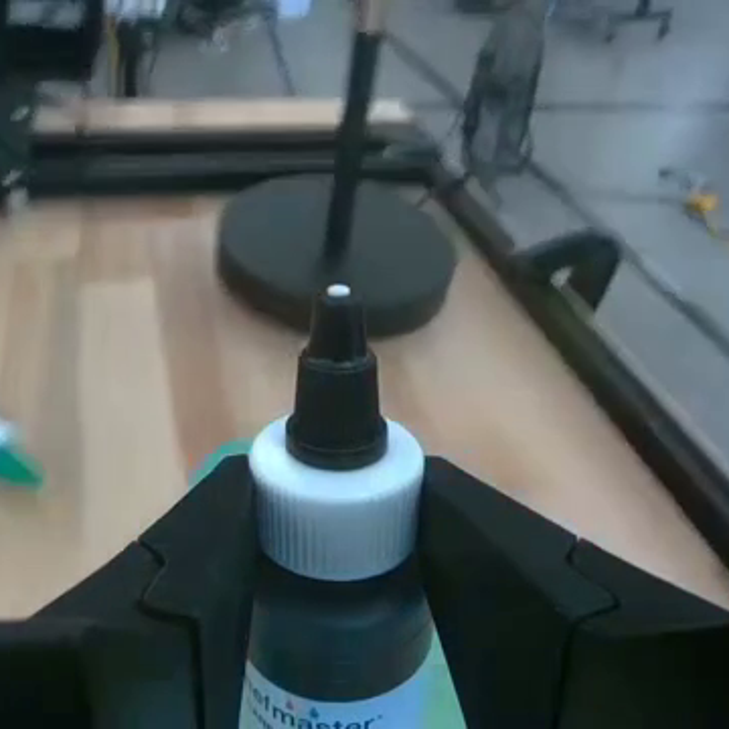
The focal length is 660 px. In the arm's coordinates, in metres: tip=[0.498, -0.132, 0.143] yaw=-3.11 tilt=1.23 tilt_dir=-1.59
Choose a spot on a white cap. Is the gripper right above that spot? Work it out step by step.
White cap: at (335, 515)
Going straight down, the gripper lands at: (334, 481)
Offset right in the image ~ -0.003 m
Offset up in the image ~ -0.015 m
Image right, in the arm's axes = (cos(yaw), sin(yaw)) = (cos(-3.11), sin(-3.11)) = (-1.000, -0.032)
Image up, in the arm's axes = (-sin(yaw), cos(yaw)) = (0.032, -1.000)
Move = offset right * image right + offset up * image up = -0.003 * (-1.000, -0.032) + (-0.015) * (0.032, -1.000) = (0.003, 0.015) m
Target = tip + move = (0.498, -0.132) + (0.003, 0.015) = (0.501, -0.117) m
Length of the move = sqrt(0.003**2 + 0.015**2) = 0.015 m
Lined up (within 0.02 m)? 0.015 < 0.02, so yes
